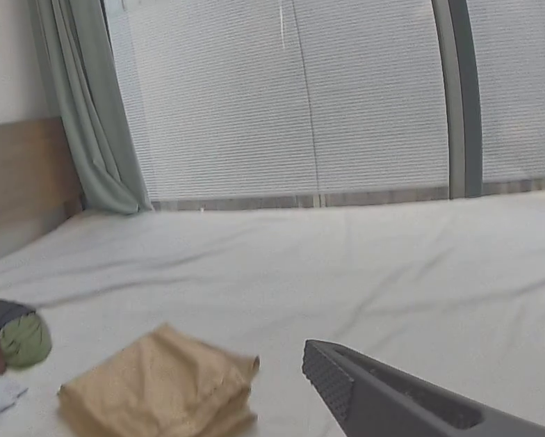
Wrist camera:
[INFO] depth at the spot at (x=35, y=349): 57 centimeters
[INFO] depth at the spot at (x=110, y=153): 141 centimeters
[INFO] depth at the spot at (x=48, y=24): 118 centimeters
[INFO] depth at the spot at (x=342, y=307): 75 centimeters
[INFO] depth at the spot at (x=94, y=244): 112 centimeters
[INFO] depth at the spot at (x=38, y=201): 125 centimeters
